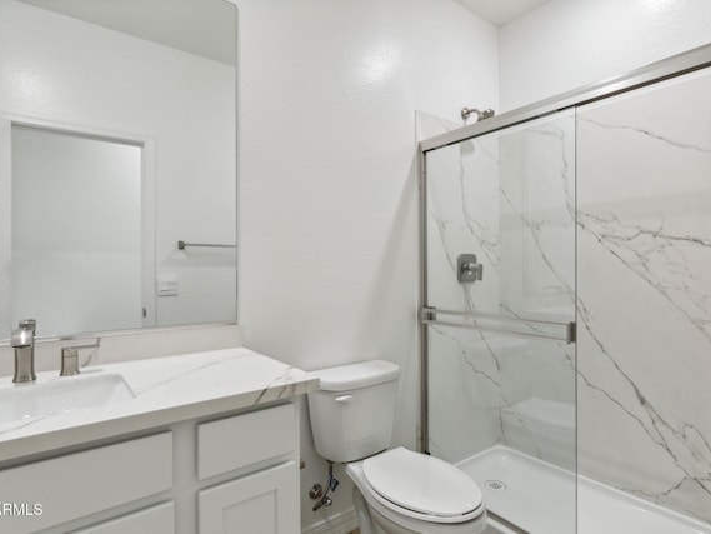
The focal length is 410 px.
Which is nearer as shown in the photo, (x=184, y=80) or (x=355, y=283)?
(x=184, y=80)

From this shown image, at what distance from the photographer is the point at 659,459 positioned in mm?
1765

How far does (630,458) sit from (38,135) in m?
2.56

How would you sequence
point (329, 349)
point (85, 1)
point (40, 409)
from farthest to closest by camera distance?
point (329, 349) > point (85, 1) > point (40, 409)

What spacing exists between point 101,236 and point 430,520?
1.30m

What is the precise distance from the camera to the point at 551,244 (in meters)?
1.57

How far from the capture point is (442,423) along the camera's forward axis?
2017 mm

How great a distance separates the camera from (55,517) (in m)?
0.74

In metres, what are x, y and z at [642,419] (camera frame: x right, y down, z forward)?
(1.27, 0.67, 1.81)

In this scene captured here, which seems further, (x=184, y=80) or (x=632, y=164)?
(x=632, y=164)

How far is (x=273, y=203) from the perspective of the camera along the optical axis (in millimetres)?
1558

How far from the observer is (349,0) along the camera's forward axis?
1.80 metres

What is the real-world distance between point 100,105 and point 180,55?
0.33 meters

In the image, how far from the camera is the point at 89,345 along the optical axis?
119 centimetres

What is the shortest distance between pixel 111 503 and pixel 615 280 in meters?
2.04

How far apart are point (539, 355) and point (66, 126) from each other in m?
1.83

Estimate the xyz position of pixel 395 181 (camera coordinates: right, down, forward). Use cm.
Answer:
(19, -41, 196)

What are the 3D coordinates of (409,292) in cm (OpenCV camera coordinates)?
(26, 12, 202)

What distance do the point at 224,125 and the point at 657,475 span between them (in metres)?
2.28

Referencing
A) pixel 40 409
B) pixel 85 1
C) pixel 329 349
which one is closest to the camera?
pixel 40 409

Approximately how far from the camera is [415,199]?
2.04 meters

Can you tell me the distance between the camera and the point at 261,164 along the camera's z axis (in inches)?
60.3

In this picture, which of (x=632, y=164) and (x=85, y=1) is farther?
(x=632, y=164)
